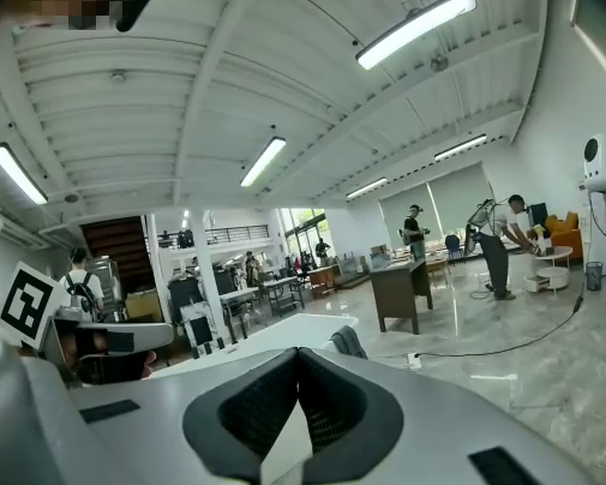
line length the surface at <267, 204> to the surface at <453, 366> ... 4.52 m
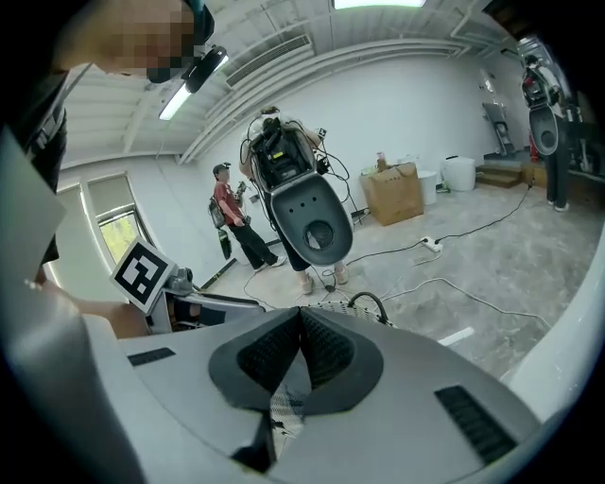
line length the surface at <416, 220> to the surface at <396, 265> ... 0.85 m
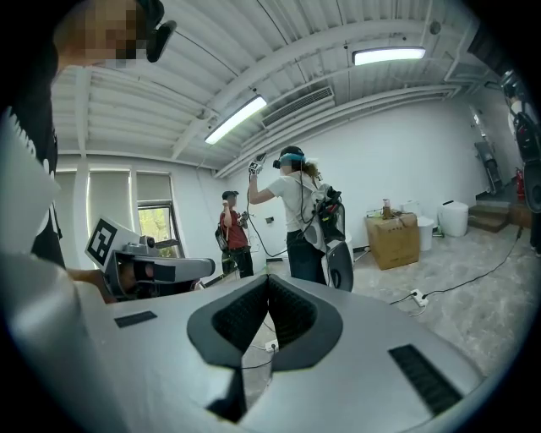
line length the surface at <287, 128> to the surface at <192, 118> ... 1.63 m
